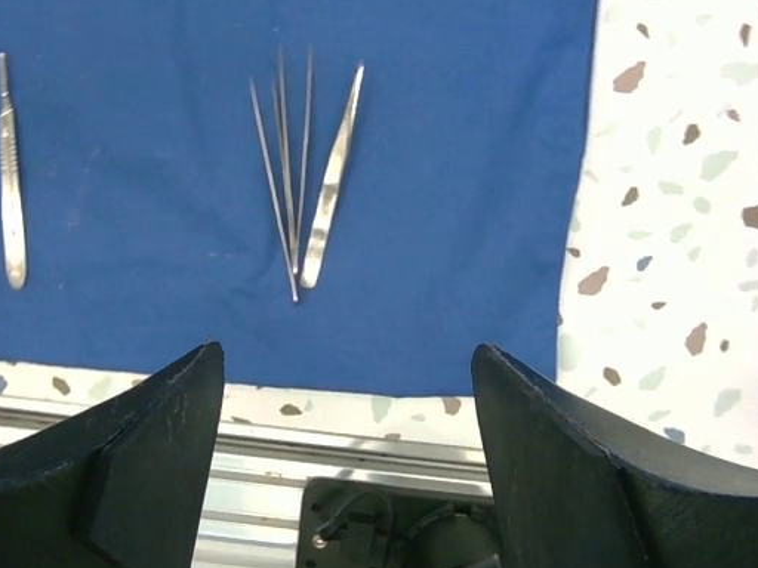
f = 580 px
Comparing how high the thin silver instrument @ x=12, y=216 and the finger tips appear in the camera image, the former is higher.
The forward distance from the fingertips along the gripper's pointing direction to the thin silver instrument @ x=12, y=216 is 17.4 cm.
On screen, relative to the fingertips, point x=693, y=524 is lower.
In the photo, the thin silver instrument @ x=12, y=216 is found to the left of the gripper.
